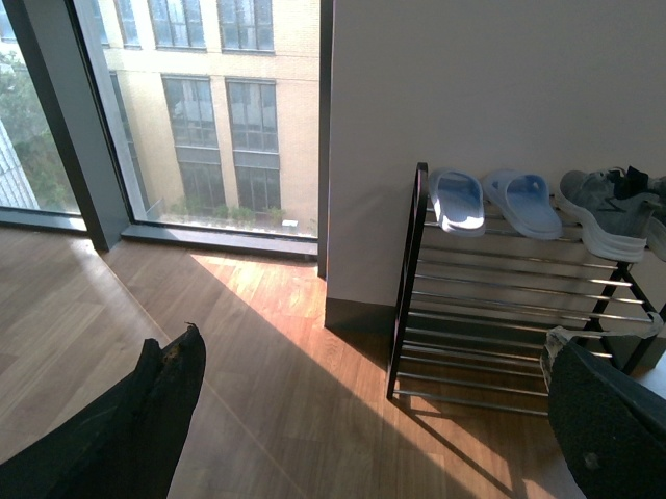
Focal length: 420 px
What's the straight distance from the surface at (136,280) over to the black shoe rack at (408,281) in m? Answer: Somewhere around 0.943m.
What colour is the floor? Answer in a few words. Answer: Light brown
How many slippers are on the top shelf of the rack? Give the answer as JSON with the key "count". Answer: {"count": 2}
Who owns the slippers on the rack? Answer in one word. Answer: Unknown
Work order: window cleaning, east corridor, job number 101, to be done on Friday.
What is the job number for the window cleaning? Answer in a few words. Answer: Job number 101
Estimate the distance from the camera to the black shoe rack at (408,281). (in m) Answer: 0.833m, roughly.
